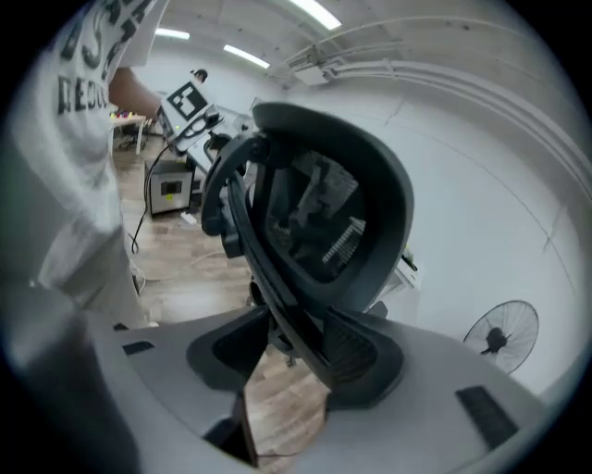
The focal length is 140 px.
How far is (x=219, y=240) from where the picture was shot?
1257 mm

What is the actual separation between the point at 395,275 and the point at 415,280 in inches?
21.02

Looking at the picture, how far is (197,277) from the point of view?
88.0 centimetres

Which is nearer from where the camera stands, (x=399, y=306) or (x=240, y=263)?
(x=240, y=263)

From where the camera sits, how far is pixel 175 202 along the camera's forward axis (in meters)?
1.102

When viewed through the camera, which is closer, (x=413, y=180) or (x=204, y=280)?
(x=204, y=280)

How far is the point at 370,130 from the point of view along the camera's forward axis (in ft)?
5.632

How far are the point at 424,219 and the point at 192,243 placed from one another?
7.806ft

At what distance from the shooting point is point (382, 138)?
5.215ft

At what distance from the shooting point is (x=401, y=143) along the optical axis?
139.5 centimetres

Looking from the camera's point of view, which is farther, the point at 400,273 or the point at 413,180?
the point at 413,180

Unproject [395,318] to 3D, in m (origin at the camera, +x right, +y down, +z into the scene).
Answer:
(1.233, 1.055, 1.376)

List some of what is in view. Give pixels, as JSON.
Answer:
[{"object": "backrest", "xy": [324, 222]}]

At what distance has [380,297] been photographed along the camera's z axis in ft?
5.139

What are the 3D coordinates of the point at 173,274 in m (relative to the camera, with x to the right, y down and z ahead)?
(-0.897, 0.285, 0.789)

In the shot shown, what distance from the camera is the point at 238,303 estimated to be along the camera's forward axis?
2.966ft

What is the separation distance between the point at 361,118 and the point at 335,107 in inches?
32.62

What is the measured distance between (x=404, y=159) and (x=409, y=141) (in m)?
0.291
